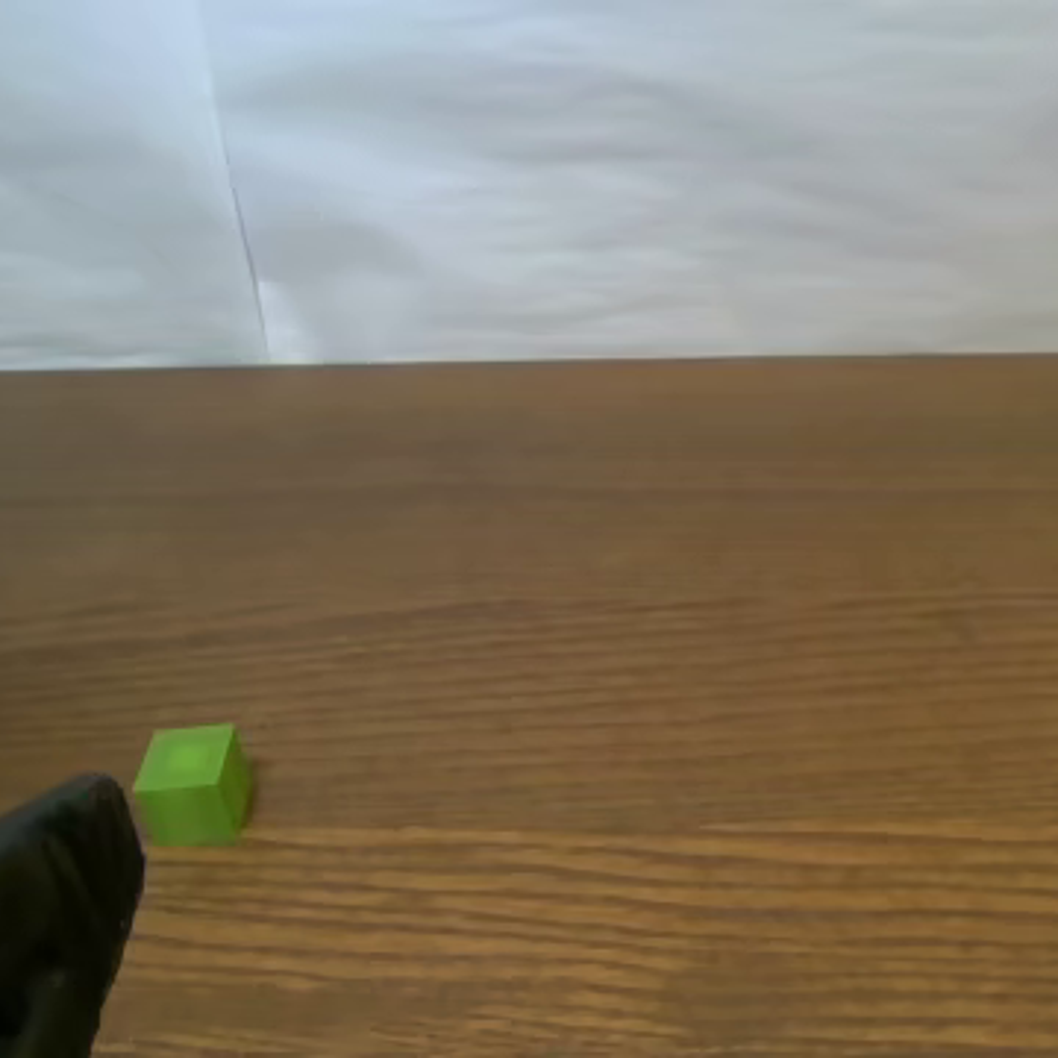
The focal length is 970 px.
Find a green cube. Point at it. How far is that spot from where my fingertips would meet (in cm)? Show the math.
Where the fingertips would meet: pixel (604, 835), depth ≈ 9.9 cm
Green cube: pixel (198, 774), depth ≈ 29.8 cm
Forward = object depth - fingertip depth = 29.8 - 9.9 = 19.9 cm
Right of the fingertips ≈ -12.5 cm
Down from the fingertips ≈ 4.2 cm
Straight-line distance = √(forward² + right² + down²) = √(19.9² + (-12.5)² + 4.2²) = 23.9 cm
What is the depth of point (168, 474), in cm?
52.3
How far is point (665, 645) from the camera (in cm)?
38.9
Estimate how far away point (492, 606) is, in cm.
41.5
